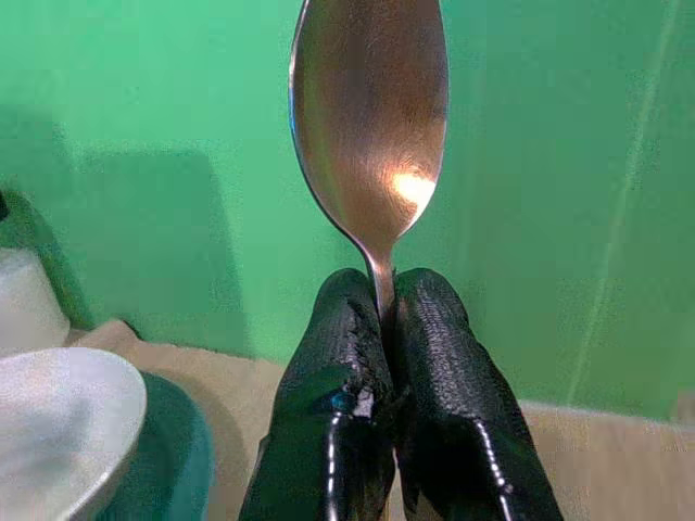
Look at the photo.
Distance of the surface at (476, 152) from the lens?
Roughly 23.3 cm
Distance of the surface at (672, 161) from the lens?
Roughly 20.5 cm
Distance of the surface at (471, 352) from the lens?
Roughly 6.8 cm
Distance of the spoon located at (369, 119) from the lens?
Roughly 10.0 cm
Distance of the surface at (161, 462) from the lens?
Roughly 26.1 cm
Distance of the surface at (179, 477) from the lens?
Roughly 24.9 cm
